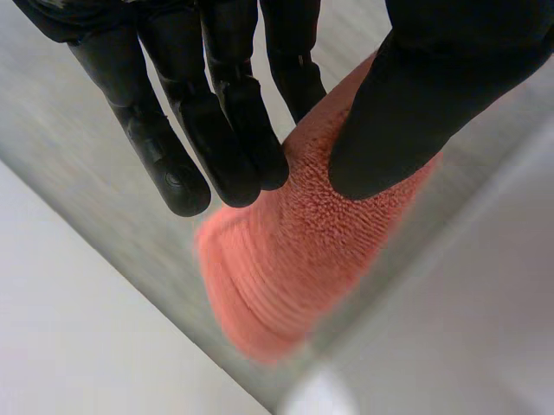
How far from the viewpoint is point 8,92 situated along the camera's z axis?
65.6 centimetres

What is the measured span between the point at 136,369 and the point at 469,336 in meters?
0.469

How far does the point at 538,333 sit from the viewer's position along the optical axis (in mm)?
338

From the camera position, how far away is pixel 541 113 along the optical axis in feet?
2.075

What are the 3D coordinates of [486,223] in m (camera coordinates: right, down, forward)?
(0.353, 0.022, 0.569)

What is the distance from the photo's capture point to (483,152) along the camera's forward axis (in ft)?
2.092

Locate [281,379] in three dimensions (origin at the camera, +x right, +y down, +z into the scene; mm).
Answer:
(8, 330, 659)

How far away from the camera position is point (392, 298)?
641 millimetres

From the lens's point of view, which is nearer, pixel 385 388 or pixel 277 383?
pixel 385 388

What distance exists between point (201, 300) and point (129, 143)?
336 millimetres

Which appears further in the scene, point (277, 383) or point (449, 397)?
point (277, 383)

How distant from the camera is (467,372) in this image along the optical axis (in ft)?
1.225

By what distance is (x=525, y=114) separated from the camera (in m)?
0.633

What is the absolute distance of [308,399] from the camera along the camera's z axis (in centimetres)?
61.3

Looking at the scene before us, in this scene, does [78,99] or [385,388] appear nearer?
[385,388]

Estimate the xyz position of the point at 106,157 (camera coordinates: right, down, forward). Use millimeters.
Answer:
(-334, -103, 660)

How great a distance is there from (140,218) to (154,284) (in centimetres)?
13.2

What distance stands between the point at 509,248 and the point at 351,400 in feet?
1.041

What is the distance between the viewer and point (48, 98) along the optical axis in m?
0.656

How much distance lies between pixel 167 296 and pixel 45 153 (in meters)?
0.371

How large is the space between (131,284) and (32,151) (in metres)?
0.325
